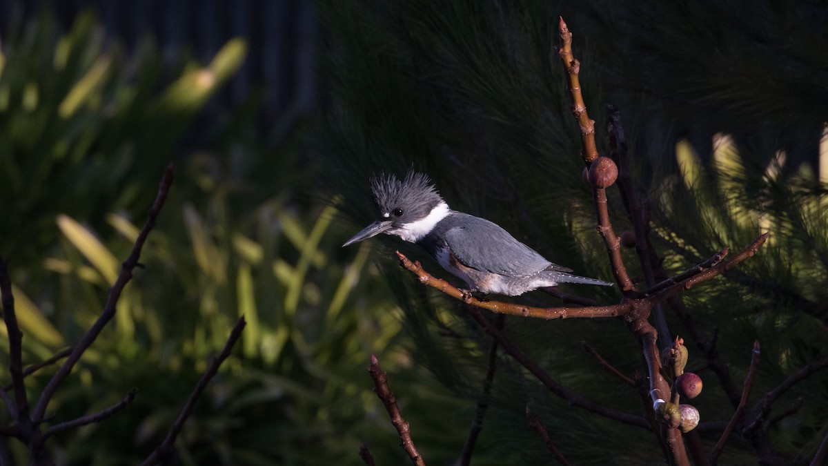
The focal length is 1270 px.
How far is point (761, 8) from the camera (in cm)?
199.7
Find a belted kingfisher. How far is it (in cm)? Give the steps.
Location: (461, 238)
Endpoints: (372, 190), (610, 285)
Apparent span = √((610 − 372)² + (285 − 190)²) = 256 px
Real span ≈ 28.0 cm
Depth = focal length × real span / apparent span = 1270 × 28.0 / 256 = 138.9 cm
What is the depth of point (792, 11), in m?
1.962
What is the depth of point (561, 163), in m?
1.688
